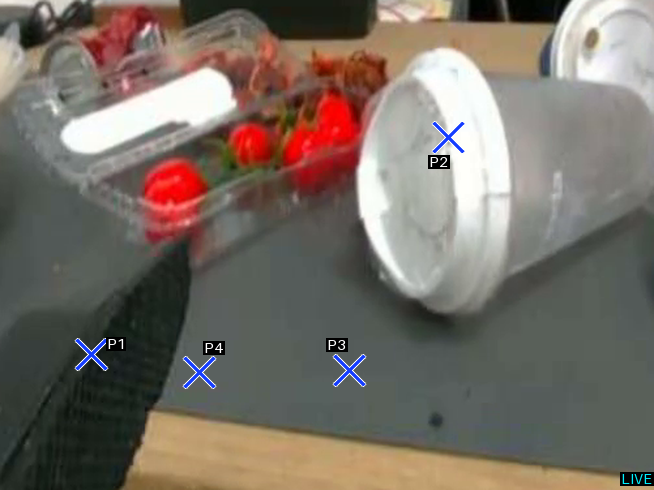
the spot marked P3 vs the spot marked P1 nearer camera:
the spot marked P1
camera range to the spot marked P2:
24.8cm
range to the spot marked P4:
27.9cm
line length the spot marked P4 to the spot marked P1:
19.4cm
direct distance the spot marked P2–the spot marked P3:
8.5cm
